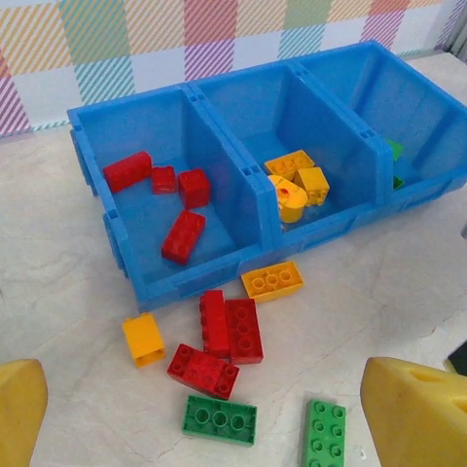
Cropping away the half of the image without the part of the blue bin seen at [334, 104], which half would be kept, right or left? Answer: Right.
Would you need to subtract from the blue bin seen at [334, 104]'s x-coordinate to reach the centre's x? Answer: Yes.
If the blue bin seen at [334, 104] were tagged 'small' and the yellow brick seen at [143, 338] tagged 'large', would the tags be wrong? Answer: Yes.
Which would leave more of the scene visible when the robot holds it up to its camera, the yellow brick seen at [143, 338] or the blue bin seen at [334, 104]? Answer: The yellow brick.
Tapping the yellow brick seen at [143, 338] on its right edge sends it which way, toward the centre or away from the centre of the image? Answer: Away from the centre.
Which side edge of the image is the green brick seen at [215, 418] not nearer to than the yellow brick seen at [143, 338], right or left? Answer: Left.
